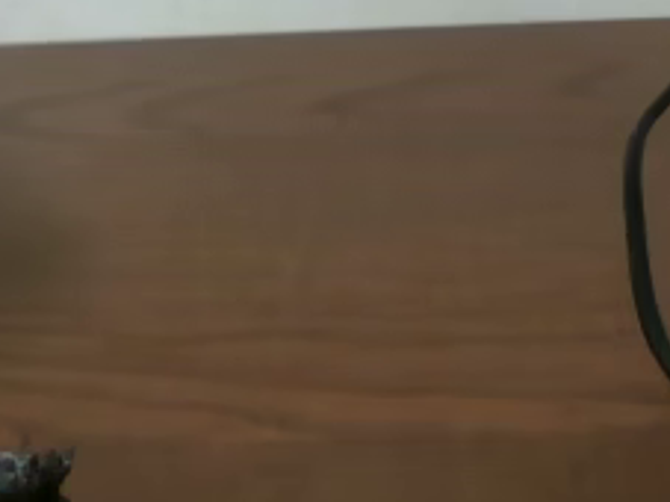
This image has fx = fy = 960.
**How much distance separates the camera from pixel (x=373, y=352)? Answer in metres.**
Approximately 0.363 m.

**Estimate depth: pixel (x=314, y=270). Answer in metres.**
Approximately 0.411 m.

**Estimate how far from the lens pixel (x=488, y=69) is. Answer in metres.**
Approximately 0.544 m.

